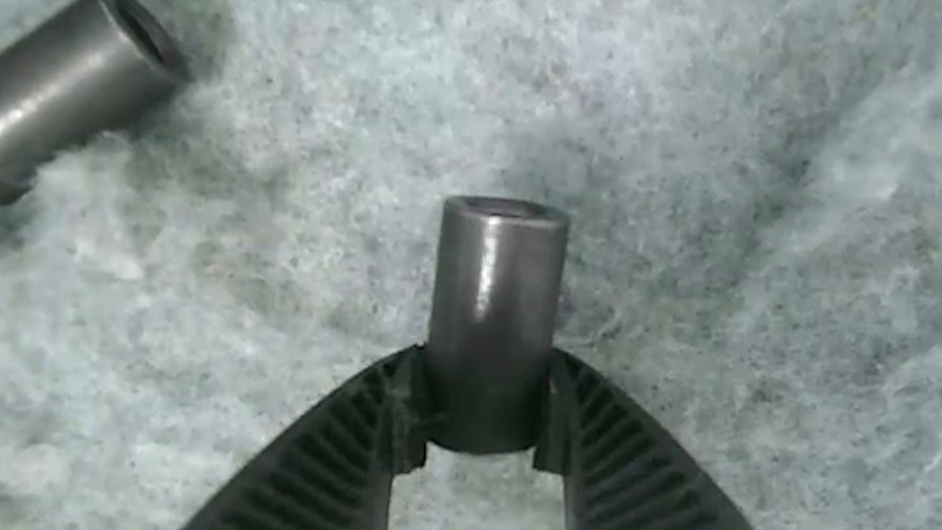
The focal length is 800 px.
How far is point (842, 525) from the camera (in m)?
0.141
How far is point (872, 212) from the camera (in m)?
0.134
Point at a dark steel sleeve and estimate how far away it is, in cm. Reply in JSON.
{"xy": [492, 299], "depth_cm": 11.3}
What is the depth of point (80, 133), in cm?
12.1
